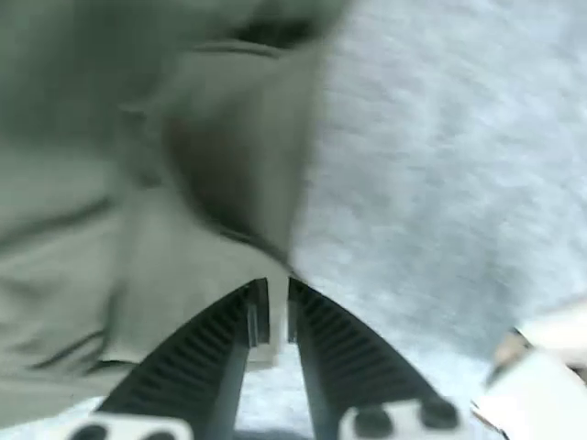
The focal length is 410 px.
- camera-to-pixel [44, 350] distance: 17.3 cm
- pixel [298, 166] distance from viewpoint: 16.4 cm
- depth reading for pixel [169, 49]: 13.9 cm
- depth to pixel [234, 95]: 14.9 cm
